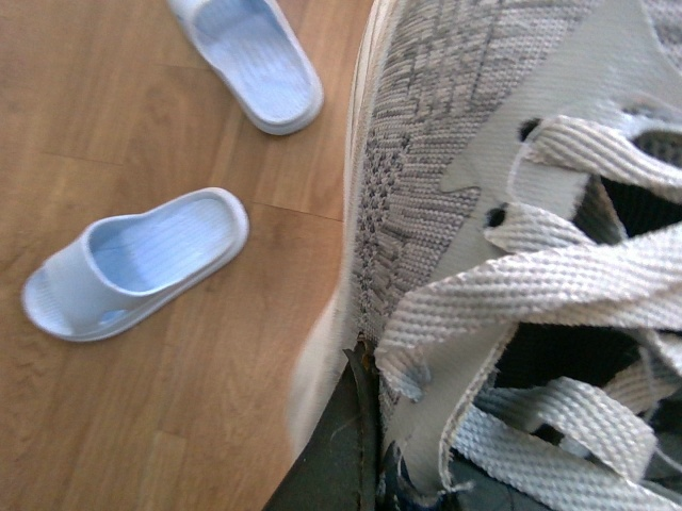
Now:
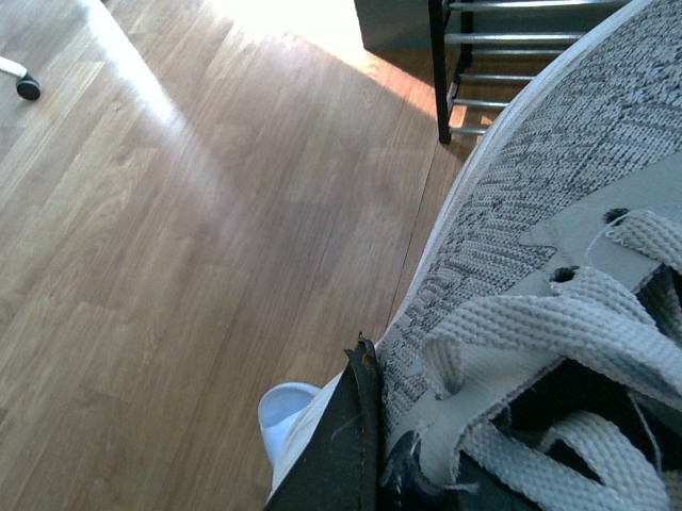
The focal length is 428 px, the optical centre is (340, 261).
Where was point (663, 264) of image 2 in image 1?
on the gripper
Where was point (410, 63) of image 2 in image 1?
out of view
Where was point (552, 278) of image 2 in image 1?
on the gripper
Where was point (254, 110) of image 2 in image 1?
out of view
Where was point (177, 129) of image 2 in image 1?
out of view
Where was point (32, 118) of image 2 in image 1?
out of view
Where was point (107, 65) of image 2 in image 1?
out of view
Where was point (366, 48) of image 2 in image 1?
out of view
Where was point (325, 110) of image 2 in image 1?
out of view
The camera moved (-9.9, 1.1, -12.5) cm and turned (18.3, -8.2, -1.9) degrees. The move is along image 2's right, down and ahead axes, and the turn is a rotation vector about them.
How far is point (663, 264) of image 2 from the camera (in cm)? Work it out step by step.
In image 1: it moves with the camera, so can't triangulate
Depth ≈ 6.0 cm
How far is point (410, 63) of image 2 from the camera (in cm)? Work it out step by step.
In image 1: out of view, so can't triangulate
Depth ≈ 80.2 cm
